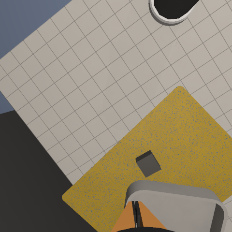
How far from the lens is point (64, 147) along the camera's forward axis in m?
0.466

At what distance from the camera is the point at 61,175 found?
1.064m

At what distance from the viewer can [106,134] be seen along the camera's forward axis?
45.5 centimetres

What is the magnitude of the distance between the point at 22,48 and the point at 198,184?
505 millimetres

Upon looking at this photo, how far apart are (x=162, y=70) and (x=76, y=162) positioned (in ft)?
0.950

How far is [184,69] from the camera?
421 mm

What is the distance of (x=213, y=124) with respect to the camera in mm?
438

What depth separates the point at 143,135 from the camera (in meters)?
0.451

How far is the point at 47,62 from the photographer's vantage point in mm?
433

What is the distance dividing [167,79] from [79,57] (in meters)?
0.196

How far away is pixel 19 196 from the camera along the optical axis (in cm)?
74.5

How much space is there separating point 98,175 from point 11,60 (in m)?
0.328

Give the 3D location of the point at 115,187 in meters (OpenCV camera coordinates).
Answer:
(-0.001, 0.174, 0.478)

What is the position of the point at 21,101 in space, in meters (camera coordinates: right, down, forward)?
(-0.217, -0.033, 0.452)

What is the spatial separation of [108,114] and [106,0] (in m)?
0.238

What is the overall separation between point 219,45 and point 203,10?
0.076 metres

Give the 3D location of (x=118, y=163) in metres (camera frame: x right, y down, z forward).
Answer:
(0.006, 0.114, 0.467)

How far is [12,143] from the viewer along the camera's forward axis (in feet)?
2.886
